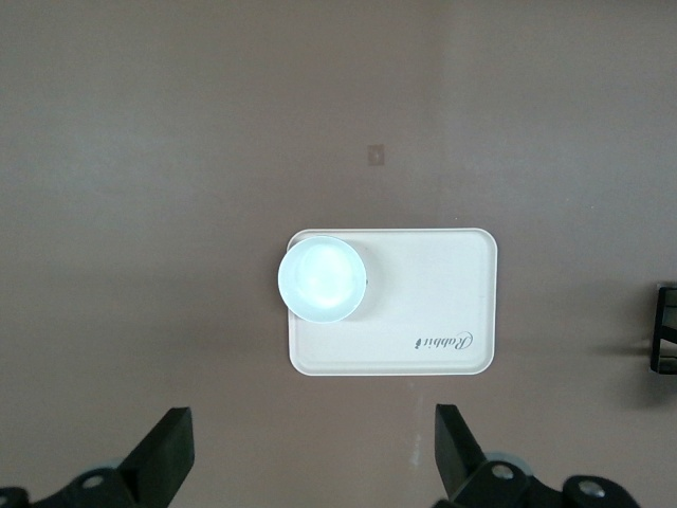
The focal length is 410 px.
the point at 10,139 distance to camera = 590 millimetres
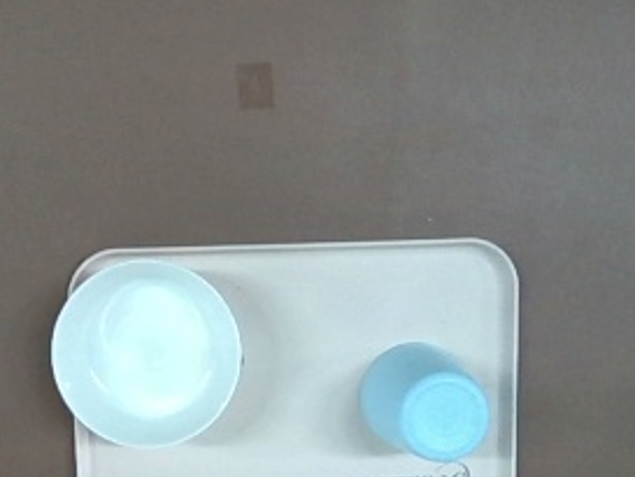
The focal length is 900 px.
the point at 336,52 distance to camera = 628 millimetres
